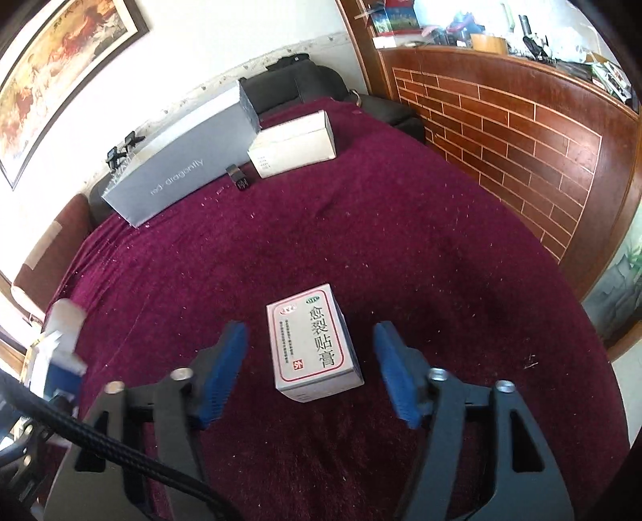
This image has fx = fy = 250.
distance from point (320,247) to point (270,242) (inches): 1.9
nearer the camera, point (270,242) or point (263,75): point (270,242)
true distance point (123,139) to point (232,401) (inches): 72.2
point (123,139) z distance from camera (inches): 45.7
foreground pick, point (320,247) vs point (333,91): point (320,247)
